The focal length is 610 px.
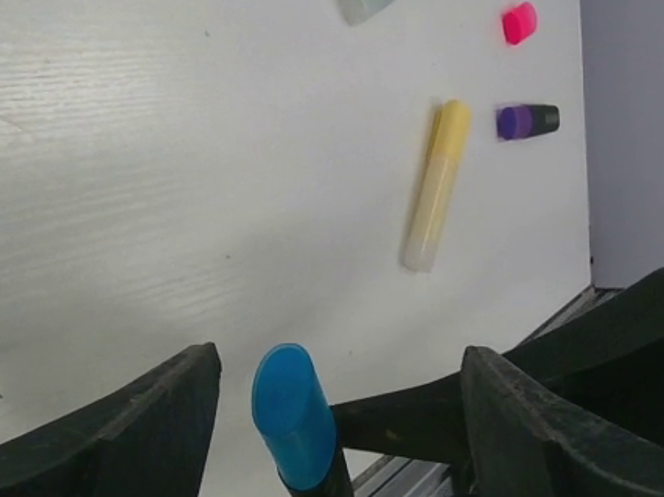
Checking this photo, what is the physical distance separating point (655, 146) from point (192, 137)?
1.866ft

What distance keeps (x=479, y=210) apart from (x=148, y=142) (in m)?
0.286

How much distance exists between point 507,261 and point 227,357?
0.984 ft

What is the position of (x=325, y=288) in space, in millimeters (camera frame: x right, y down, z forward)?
(-3, 22, 338)

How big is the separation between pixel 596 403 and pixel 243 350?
0.172 metres

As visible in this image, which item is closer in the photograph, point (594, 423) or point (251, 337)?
point (594, 423)

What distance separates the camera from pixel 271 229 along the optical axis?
0.307 m

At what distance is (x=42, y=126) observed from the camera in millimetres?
223

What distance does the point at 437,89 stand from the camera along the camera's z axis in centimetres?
41.7

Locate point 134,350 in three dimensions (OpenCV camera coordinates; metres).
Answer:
(-0.081, 0.042, 0.251)

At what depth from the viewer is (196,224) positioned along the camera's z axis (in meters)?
0.273

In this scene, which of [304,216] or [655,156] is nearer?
[304,216]

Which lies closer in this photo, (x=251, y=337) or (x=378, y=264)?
(x=251, y=337)

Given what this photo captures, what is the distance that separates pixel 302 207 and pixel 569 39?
408mm

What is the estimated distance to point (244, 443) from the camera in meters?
0.296

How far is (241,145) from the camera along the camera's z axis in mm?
291

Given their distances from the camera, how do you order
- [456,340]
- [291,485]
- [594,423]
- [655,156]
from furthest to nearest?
[655,156] → [456,340] → [291,485] → [594,423]

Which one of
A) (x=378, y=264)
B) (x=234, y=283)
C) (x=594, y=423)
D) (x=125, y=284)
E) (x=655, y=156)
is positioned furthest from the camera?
(x=655, y=156)

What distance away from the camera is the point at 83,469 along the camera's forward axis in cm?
8.0

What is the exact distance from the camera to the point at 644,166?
666 millimetres

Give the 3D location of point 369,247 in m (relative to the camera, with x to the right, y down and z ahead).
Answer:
(0.023, 0.000, 0.367)

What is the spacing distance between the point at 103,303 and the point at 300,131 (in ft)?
0.446

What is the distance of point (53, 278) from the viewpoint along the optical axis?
0.742 ft
